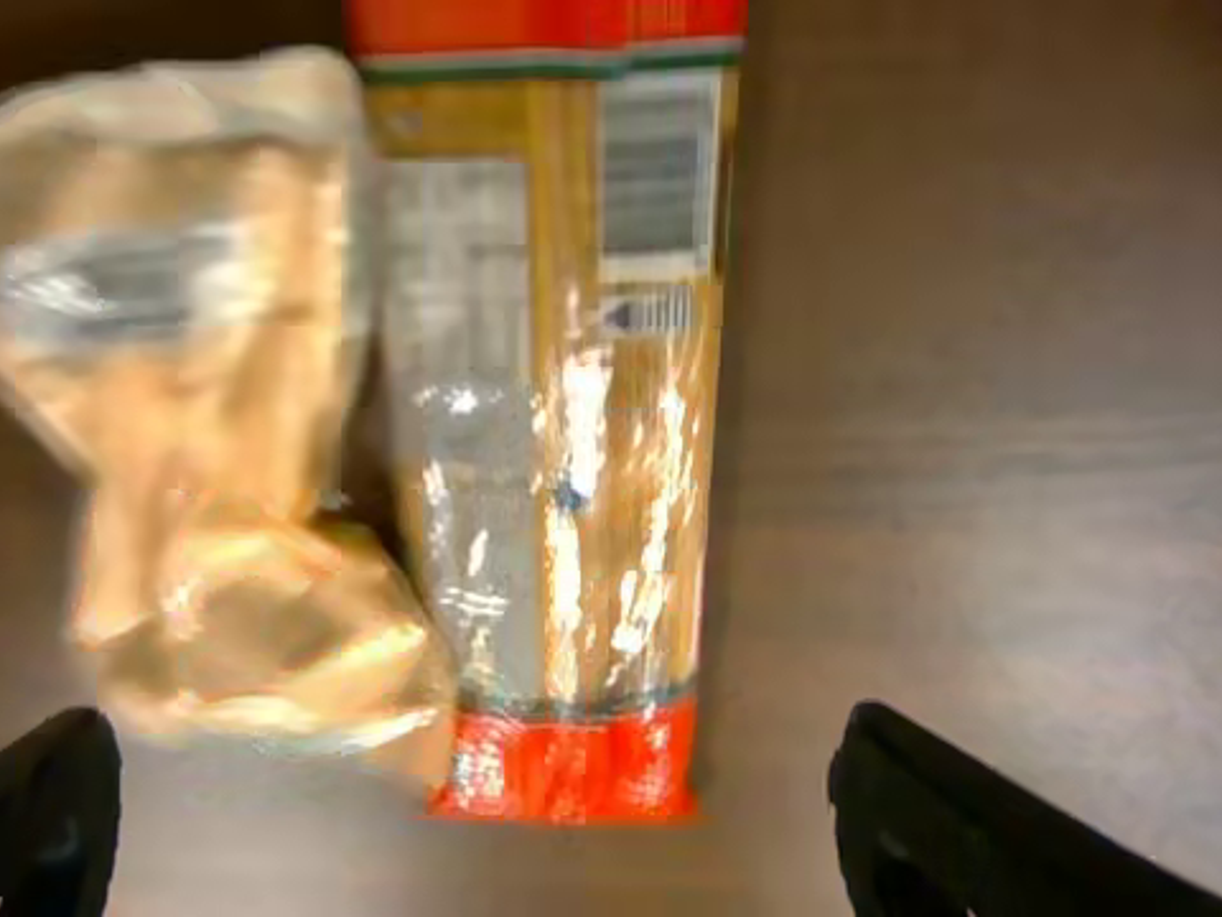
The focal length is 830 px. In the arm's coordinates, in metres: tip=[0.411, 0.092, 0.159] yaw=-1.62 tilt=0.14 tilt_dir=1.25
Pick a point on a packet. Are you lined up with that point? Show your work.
Packet: at (551, 103)
Going straight down, the gripper lands at: (571, 383)
Gap right in the image ≈ -0.008 m
Gap up in the image ≈ 0.068 m
Image right, in the arm's axes = (cos(yaw), sin(yaw)) = (cos(-1.62), sin(-1.62)) = (-0.049, -0.999)
Image up, in the arm's axes = (-sin(yaw), cos(yaw)) = (0.999, -0.049)
Move = gap right * image right + gap up * image up = -0.008 * (-0.049, -0.999) + 0.068 * (0.999, -0.049) = (0.068, 0.005) m
New position = tip + move = (0.411, 0.092) + (0.068, 0.005) = (0.479, 0.097) m
Length of the move = sqrt(0.068^2 + 0.005^2) = 0.068 m
Lined up (within 0.02 m)? 0.068 >= 0.02, so no
